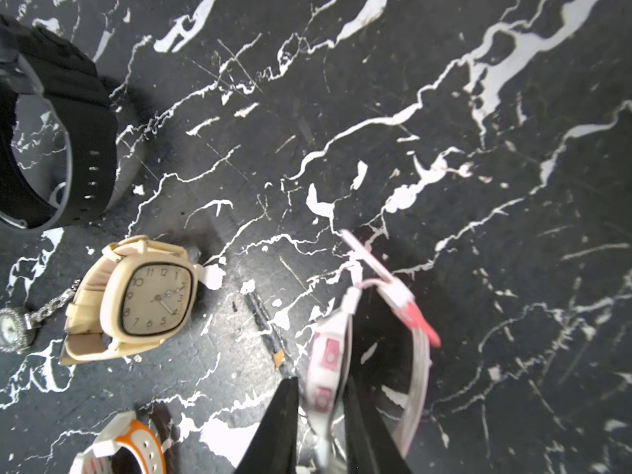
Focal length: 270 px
In a y-up frame laid over the photo, is the y component of the offset vector from the cream watch at (126, 433) toward the black watch at (10, 58) negative or positive?
A: negative
B: positive
B
Trimming a strip off just one side edge, which side, right or left, would you crop to cut out the black watch at (10, 58) but keep the beige watch at (132, 303)?
A: left
B: right
A
To crop this photo so the black watch at (10, 58) stays in but the beige watch at (132, 303) is cut off, which side should I trim from, right or left?
A: right
B: left
A
